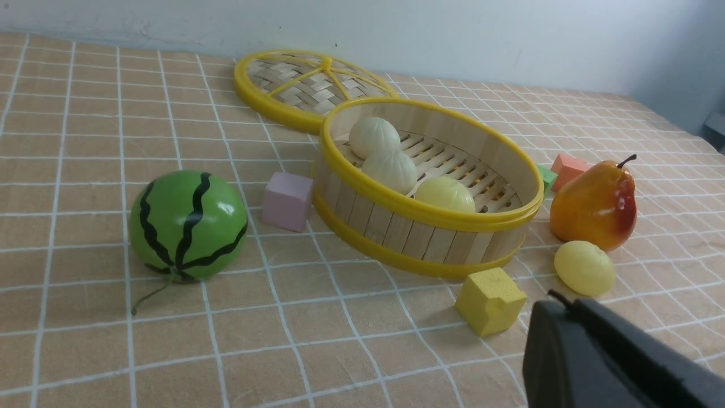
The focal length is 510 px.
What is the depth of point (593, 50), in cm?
98.4
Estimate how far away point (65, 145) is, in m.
0.46
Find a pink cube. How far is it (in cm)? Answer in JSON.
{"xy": [288, 191], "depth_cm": 42.3}
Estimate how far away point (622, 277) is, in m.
0.51
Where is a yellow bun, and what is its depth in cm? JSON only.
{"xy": [582, 262], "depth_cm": 45.2}
